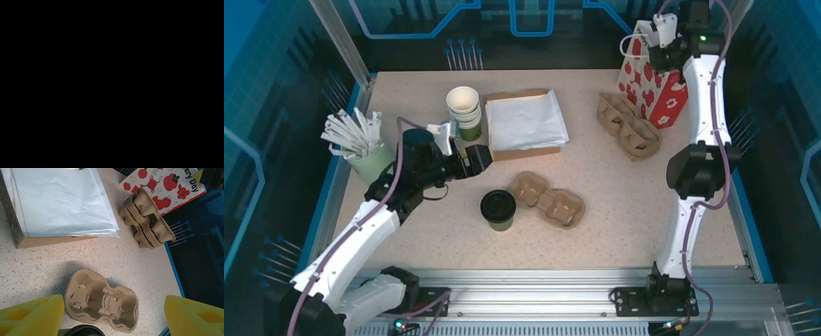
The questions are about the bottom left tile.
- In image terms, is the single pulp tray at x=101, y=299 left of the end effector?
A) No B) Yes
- B) Yes
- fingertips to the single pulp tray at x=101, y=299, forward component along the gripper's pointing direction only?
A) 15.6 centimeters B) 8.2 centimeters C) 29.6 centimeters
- A) 15.6 centimeters
